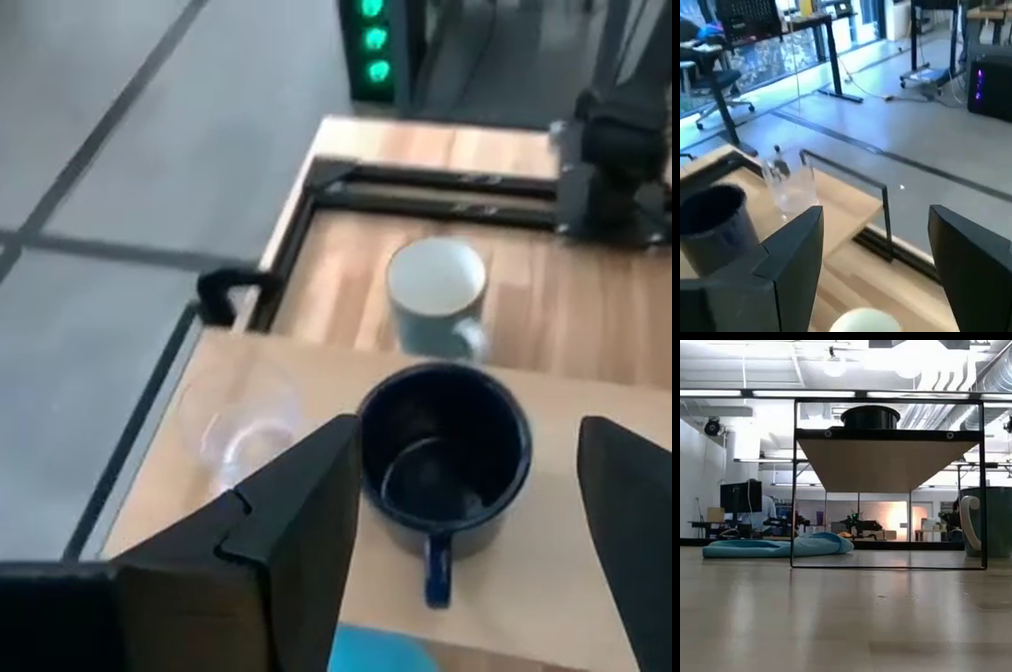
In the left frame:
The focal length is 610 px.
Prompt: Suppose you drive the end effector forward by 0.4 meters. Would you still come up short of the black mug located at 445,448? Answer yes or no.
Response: No

